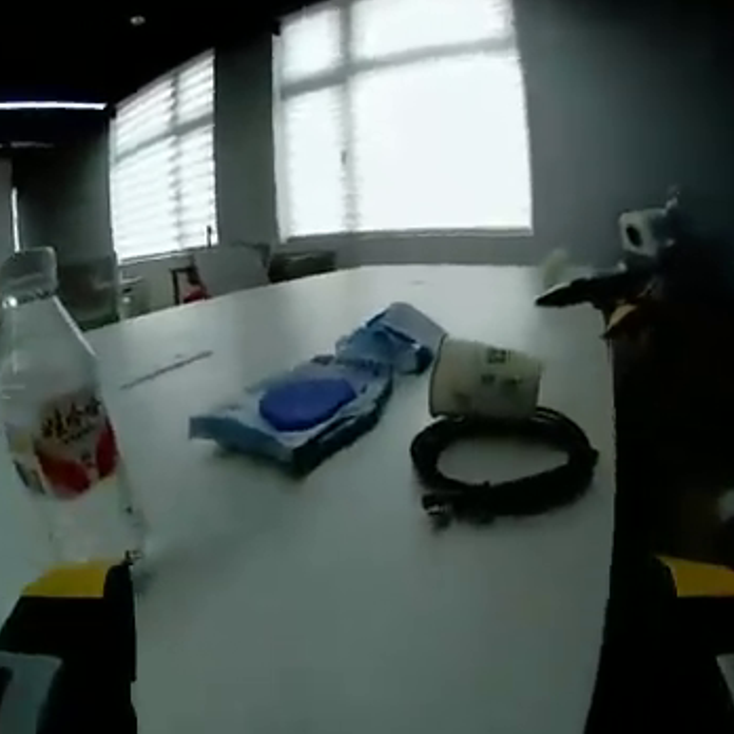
Scanning this image right to left, as in Arabic, would you reach the cup before or after the centre?
before
Which side edge of the image is the cup not nearer to than the bottle near <58, 425>, left or right?
left
In the OpenGL convention, where the camera looks down the negative z axis, which object has the more negative z value, the bottle near <58, 425> or the cup?
the cup
If something moved straight from the lens to each object at the same pace, which trip, to the cup or the bottle near <58, 425>, would be quicker?
the bottle
